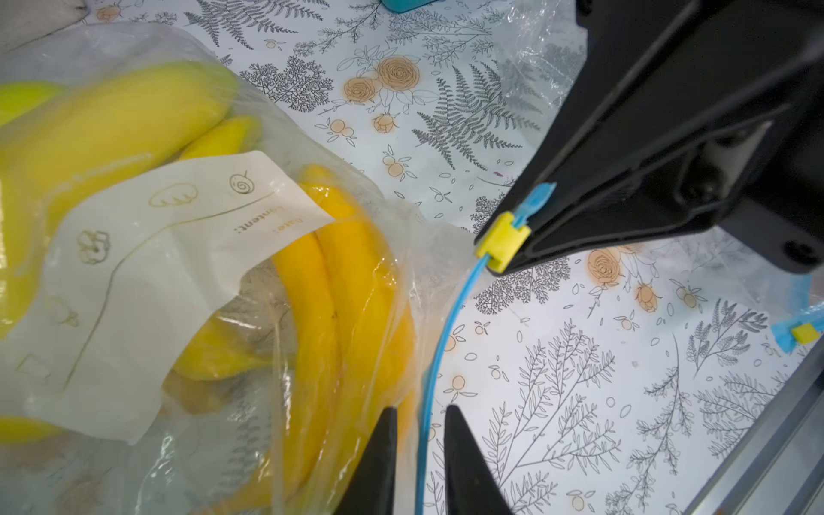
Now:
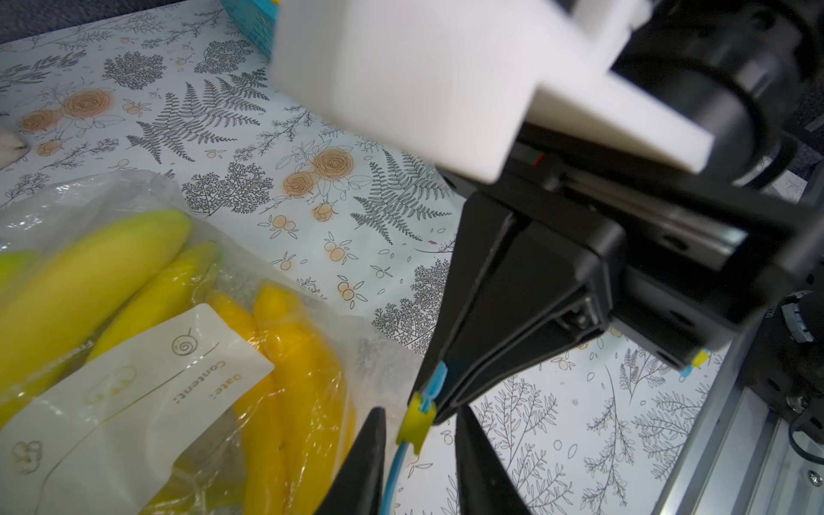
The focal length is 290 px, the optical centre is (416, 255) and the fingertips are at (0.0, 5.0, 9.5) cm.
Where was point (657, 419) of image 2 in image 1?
[722, 398]
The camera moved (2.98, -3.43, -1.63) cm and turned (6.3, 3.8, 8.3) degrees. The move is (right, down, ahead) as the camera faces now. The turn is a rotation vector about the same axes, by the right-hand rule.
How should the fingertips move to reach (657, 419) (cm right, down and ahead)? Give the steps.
Match in image 1: (722, 398)
Lens distortion: small
Without the rotation = (722, 398) rotated by (-6.3, -3.8, -8.3) degrees = (717, 383)
Disparity in x = 717 - 657 = 60 px
Pixels from centre = 717 - 416 = 301 px
Depth = (focal length × move right - pixels from centre × move ahead) / disparity = (290 × 2.98 - 301 × (-1.63)) / 60 = (864.2 - (-490.63)) / 60 = 1354.83 / 60 = 22.6 cm
Right of the camera ≈ 18.8 cm
Down from the camera ≈ 12.0 cm
Offset = (right, down, depth) - fingertips = (18.8, 12.0, 22.6) - (0.0, 5.0, 9.5) = (18.8, 7.0, 13.1) cm
Would the fingertips close on that exact spot? no
